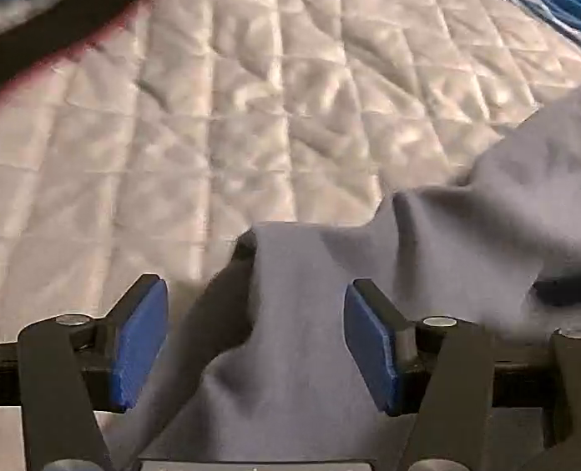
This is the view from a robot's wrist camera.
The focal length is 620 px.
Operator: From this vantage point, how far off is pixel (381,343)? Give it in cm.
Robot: 10.4 cm
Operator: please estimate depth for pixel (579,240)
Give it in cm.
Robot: 27.3 cm
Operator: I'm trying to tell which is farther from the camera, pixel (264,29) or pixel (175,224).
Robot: pixel (264,29)
